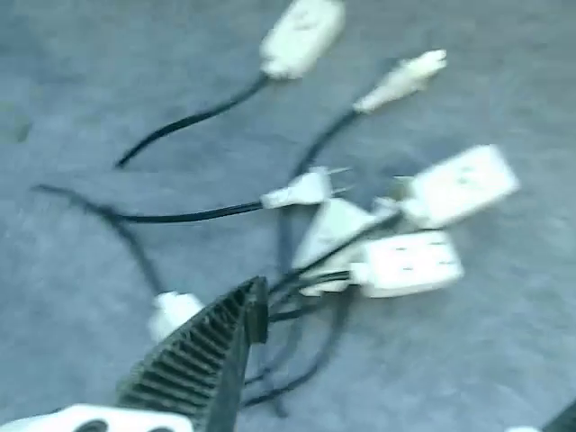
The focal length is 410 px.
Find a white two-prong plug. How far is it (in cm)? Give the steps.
Pixel: (310, 188)
Opposite edges: (299, 176), (313, 203)
Span in the image = √((313 - 299)² + (203 - 176)²) = 30 px
Physical span ≈ 2.0 cm
Depth = focal length × physical span / span in the image = 410 × 2.0 / 30 = 27.3 cm
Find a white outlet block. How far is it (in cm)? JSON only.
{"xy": [338, 220], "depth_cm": 23.5}
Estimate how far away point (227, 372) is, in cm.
9.7
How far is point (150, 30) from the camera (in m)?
0.299
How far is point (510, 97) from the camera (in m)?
0.244
